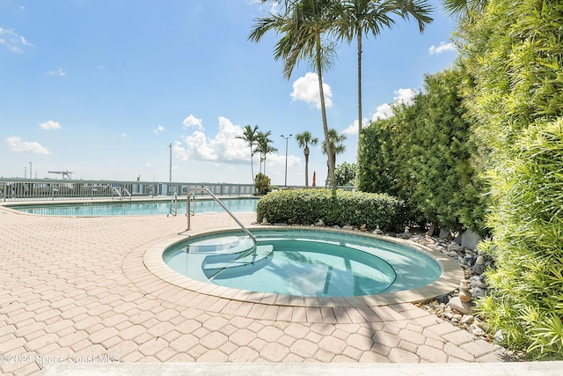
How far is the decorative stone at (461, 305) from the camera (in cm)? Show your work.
Edge pixels: (449, 300), (472, 311)
Actual size ≈ 27.0 cm
Apparent size = √((472 - 449)² + (311 - 300)²) = 25 px
Focal length ≈ 240 px
Depth = focal length · actual size / apparent size = 240 · 27.0 / 25 = 259.2 cm
